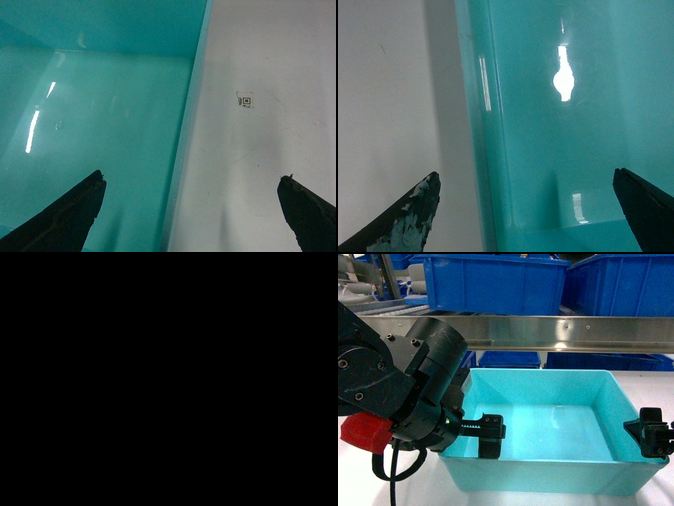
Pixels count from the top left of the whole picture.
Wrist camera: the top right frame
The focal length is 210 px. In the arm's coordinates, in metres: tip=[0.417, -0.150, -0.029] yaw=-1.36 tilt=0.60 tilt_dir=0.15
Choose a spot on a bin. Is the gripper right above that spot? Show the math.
Bin: pixel (563, 131)
Where the gripper would land: (520, 165)
Offset right in the picture ≈ 0.033 m
Offset up in the picture ≈ 0.025 m
Picture right, in the arm's axes = (cos(yaw), sin(yaw)) = (cos(-1.36), sin(-1.36)) = (0.209, -0.978)
Picture up, in the arm's axes = (-sin(yaw), cos(yaw)) = (0.978, 0.209)
Move = offset right × picture right + offset up × picture up = 0.033 × (0.209, -0.978) + 0.025 × (0.978, 0.209) = (0.031, -0.027) m
Target = tip + move = (0.417, -0.150) + (0.031, -0.027) = (0.448, -0.177) m
Length of the move = √(0.031² + (-0.027)²) = 0.041 m
Lined up (within 0.02 m)? 0.041 ≥ 0.02, so no
